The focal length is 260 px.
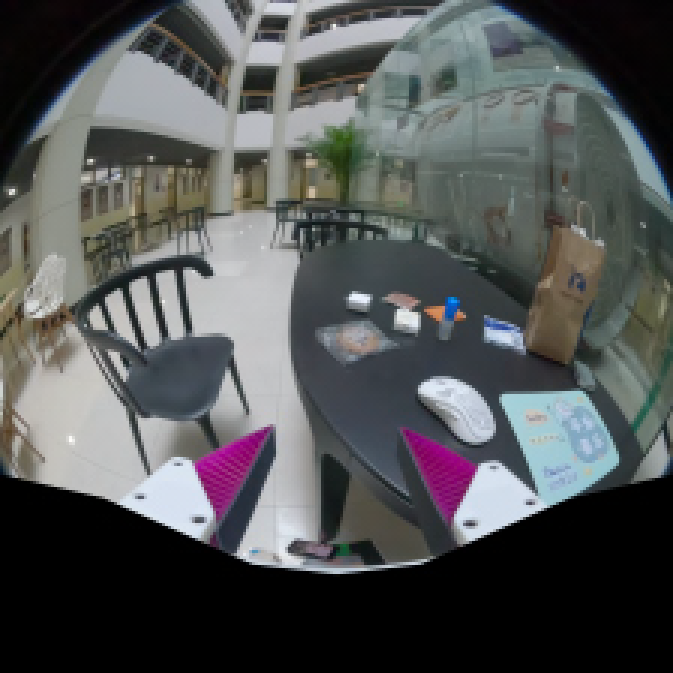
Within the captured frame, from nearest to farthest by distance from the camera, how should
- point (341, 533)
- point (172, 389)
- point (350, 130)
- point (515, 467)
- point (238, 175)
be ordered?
point (515, 467) → point (172, 389) → point (341, 533) → point (350, 130) → point (238, 175)

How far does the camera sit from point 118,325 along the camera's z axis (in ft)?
6.478

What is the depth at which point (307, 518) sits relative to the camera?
87.2cm

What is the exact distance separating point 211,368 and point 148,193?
6510mm

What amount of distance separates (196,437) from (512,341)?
135.4 cm

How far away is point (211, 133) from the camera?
4690 millimetres

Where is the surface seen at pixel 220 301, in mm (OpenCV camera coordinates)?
(-1154, -334, 2428)

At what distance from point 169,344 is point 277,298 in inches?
66.49

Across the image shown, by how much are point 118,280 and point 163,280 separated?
280.1 cm

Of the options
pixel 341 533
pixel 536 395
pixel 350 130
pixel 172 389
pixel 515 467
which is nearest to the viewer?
pixel 515 467

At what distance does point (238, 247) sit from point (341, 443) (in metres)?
4.595

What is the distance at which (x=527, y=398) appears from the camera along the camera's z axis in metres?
0.346

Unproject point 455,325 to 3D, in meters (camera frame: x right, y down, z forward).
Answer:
(0.265, -0.021, 0.549)

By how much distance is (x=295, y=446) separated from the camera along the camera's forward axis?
3.873 feet

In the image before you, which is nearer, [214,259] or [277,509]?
[277,509]

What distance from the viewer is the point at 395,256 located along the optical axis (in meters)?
1.036

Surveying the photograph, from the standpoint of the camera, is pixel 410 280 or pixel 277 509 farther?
pixel 277 509

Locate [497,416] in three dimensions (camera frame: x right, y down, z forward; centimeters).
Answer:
(23.3, 11.7, 31.8)

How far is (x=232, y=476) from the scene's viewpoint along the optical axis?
0.092 metres

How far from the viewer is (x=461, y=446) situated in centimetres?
27.7

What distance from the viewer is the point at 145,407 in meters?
0.618

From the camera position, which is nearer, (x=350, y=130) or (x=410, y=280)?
(x=410, y=280)

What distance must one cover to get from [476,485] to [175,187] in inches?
303.35
